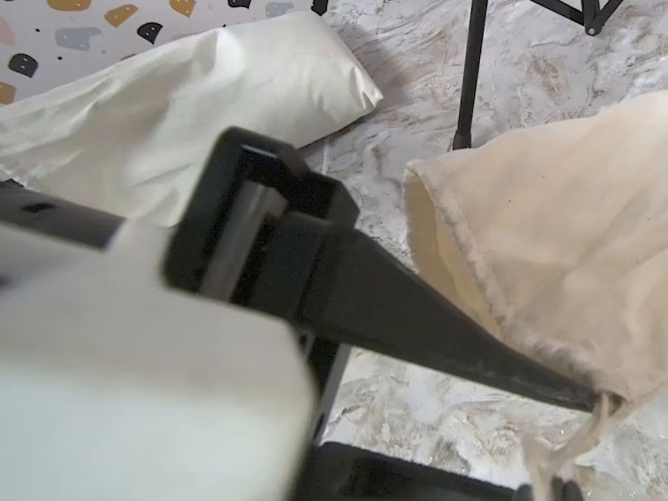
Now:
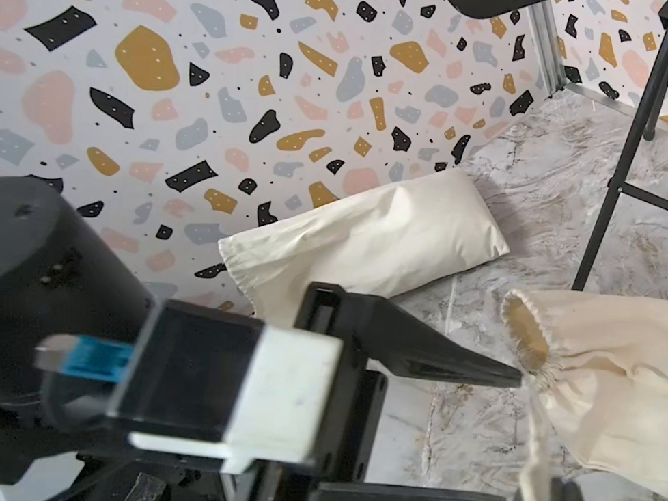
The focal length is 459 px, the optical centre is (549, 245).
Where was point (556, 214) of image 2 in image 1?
[439, 52]
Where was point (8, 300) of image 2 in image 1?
moved
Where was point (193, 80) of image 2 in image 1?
out of view
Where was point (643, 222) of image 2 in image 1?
[539, 43]
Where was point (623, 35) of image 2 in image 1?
out of view
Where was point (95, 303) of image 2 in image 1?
moved
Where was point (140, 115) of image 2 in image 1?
out of view
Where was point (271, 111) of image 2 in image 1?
out of view
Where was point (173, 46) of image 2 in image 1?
out of view
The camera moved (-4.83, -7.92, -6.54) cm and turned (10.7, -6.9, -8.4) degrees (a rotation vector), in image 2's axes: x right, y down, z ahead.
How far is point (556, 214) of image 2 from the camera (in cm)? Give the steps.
Same point in image 1: (439, 52)
Lens distortion: small, but non-square pixels can throw off triangulation
Estimated depth ≈ 65.5 cm
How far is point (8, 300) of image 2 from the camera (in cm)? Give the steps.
Same point in image 1: it moved, so can't triangulate
Estimated depth ≈ 14.1 cm
